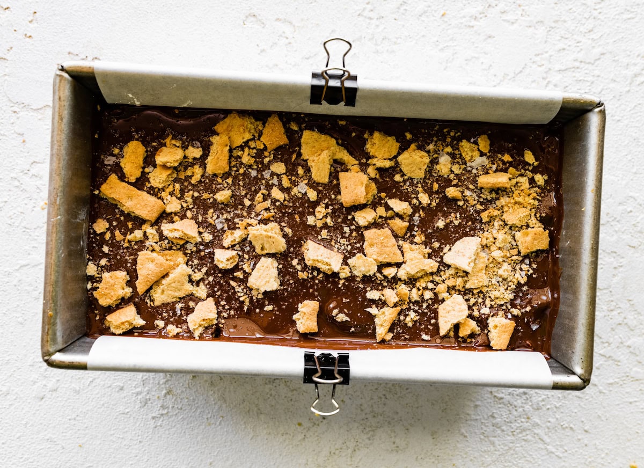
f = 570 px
- which is bigger between the graham cracker crumb at (x=132, y=199) and the metal loaf pan at (x=296, y=96)
- the metal loaf pan
- Estimate how far from the lens the black binder clip at (x=334, y=82) is.
- 23.7 cm
- Give me the depth of the graham cracker crumb at (x=132, y=199).
- 25.3 cm
